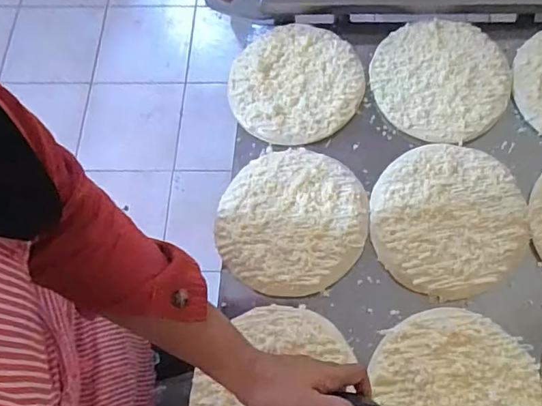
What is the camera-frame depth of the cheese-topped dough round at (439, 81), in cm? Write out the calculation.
Opposite edges: (368, 81), (511, 81)
Real size across the line of sight ~ 21.0 cm
Size in the image = 511 - 368 = 143 px
Focal length ~ 490 px
Depth = focal length * real size / size in the image = 490 * 21.0 / 143 = 72.0 cm
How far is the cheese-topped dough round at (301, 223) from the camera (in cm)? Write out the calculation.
Opposite edges: (214, 224), (368, 224)
Real size across the line of sight ~ 20.6 cm
Size in the image = 368 - 214 = 154 px
Depth = focal length * real size / size in the image = 490 * 20.6 / 154 = 65.5 cm
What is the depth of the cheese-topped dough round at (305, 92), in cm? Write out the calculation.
Opposite edges: (227, 85), (366, 85)
Real size across the line of sight ~ 20.6 cm
Size in the image = 366 - 227 = 139 px
Depth = focal length * real size / size in the image = 490 * 20.6 / 139 = 72.6 cm
